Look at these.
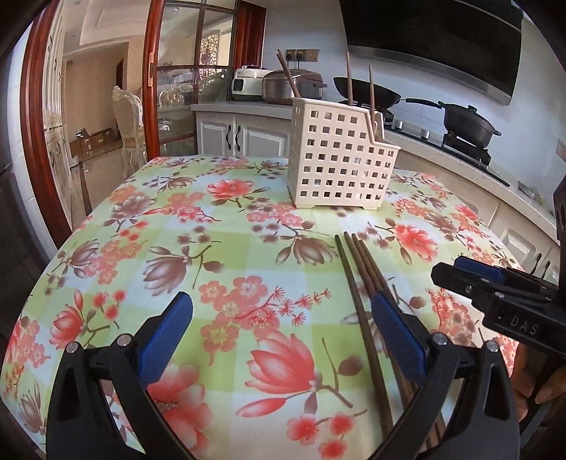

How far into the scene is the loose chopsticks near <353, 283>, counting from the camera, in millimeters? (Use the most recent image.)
Approximately 194 mm
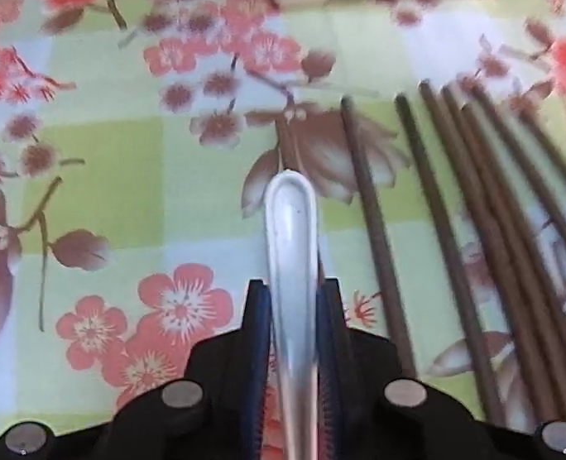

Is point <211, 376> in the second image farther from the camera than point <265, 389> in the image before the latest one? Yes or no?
No
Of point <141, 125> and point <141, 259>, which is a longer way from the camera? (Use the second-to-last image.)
Point <141, 125>
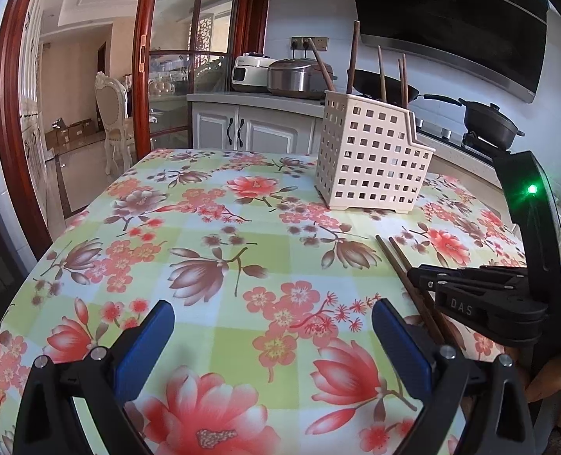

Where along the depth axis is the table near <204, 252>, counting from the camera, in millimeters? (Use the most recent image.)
Approximately 217 mm
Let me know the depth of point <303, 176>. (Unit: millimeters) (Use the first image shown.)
Approximately 273 mm
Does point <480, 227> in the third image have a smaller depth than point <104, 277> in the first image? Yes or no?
No
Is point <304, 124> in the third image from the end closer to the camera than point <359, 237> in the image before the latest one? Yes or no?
No
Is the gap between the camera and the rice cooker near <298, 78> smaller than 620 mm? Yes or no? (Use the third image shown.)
No
